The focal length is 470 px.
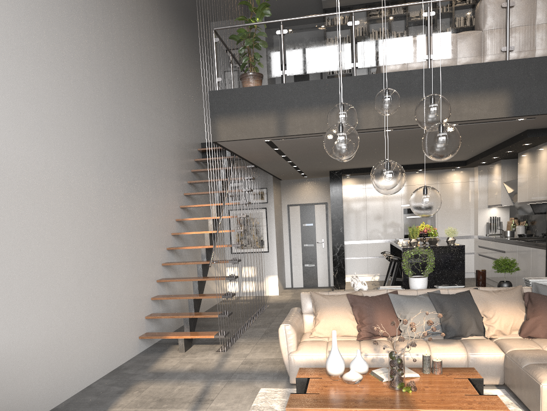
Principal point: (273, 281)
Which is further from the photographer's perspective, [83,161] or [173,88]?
[173,88]

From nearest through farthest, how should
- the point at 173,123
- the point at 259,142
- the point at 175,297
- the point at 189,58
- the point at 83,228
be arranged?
the point at 83,228, the point at 259,142, the point at 175,297, the point at 173,123, the point at 189,58

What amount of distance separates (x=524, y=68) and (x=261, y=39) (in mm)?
2968

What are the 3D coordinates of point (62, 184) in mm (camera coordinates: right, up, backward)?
(-2111, 968, -4683)

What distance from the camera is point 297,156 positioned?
24.3 ft

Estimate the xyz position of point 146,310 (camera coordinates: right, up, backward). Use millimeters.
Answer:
(-1764, -399, -6475)

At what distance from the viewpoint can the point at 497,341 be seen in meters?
4.57

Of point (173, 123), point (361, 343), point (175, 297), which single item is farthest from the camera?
point (173, 123)

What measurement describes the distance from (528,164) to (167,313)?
5923 millimetres

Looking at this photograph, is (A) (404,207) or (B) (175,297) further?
(A) (404,207)

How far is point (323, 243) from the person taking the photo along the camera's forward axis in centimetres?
1142

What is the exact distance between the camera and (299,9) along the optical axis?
31.6 ft

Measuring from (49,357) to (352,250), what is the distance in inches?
283

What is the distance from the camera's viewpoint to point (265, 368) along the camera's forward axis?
17.4ft

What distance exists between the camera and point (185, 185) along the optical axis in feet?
26.9

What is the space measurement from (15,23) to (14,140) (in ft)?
3.40

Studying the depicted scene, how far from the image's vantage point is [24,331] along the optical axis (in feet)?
13.4

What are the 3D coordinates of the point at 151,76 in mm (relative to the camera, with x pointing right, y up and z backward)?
(-1802, 3028, -6903)

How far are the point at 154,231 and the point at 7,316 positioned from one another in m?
3.15

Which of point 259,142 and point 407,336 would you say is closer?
point 407,336

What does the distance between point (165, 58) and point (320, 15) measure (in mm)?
3095

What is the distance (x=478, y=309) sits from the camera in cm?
481

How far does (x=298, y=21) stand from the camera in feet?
33.5
